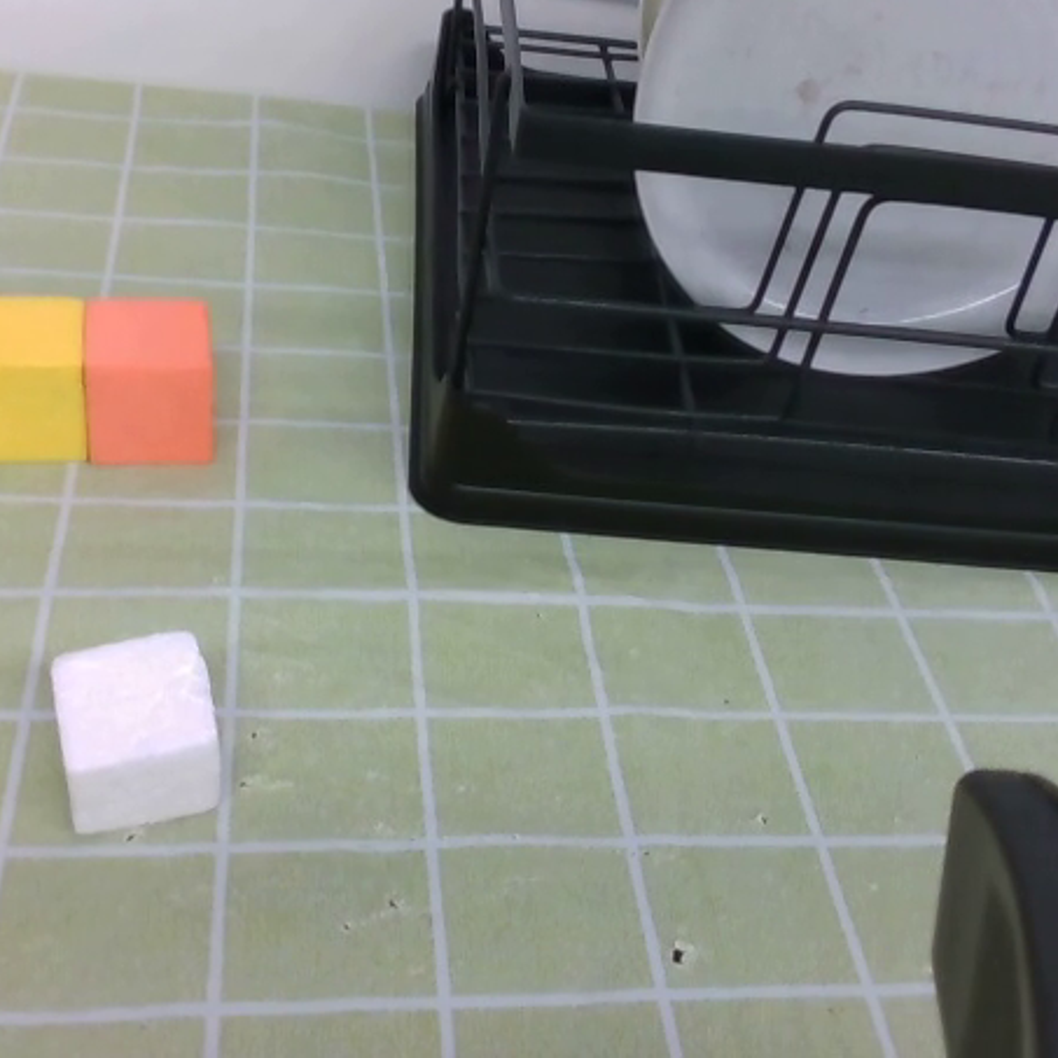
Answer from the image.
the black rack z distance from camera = 44 cm.
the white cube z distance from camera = 34 cm.
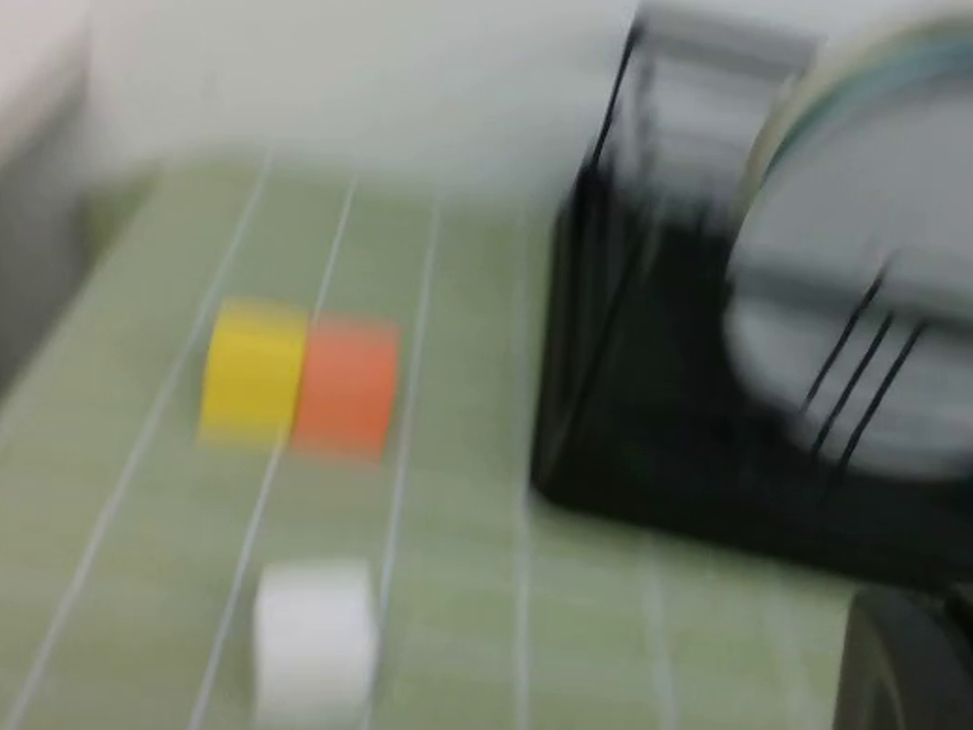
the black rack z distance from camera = 46 cm.
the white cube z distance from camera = 36 cm.
